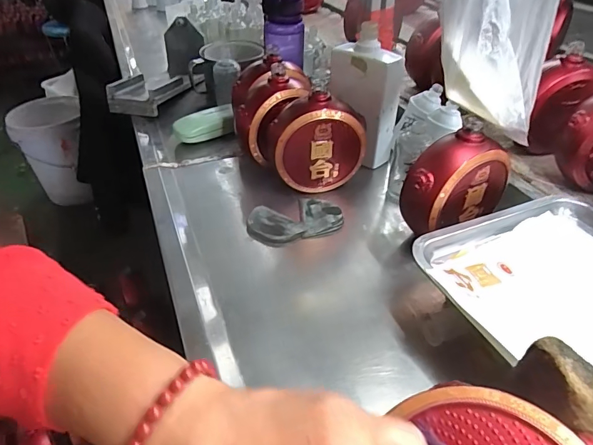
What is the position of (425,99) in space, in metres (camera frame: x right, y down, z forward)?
(0.210, -0.201, 0.679)

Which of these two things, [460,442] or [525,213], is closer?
[460,442]

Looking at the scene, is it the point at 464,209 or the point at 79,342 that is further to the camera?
the point at 464,209

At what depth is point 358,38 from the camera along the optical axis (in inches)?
24.86

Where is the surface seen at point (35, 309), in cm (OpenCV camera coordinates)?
(-15.2, 5.0, 24.4)

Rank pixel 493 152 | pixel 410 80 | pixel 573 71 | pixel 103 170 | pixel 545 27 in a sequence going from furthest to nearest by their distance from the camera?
pixel 103 170 > pixel 410 80 > pixel 573 71 > pixel 493 152 > pixel 545 27

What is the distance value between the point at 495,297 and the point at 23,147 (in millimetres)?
1698

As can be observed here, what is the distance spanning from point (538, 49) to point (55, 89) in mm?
2246

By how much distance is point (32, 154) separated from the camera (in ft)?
5.22

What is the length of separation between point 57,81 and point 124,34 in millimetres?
849

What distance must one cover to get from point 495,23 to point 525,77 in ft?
0.21

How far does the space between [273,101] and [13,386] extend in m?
0.48

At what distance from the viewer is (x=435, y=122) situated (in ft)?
2.13

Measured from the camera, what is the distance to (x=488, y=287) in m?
0.41

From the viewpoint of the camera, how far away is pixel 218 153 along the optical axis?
0.74 m

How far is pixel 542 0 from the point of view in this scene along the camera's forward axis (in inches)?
16.00

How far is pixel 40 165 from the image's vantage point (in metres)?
1.66

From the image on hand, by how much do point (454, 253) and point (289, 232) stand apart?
20.8 cm

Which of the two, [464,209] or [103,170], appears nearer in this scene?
[464,209]

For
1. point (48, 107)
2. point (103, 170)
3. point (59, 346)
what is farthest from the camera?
point (48, 107)

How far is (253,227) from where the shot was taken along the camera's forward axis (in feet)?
1.83

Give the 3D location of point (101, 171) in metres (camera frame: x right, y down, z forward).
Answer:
(-0.595, -0.156, 1.275)

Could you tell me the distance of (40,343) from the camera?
22.8cm
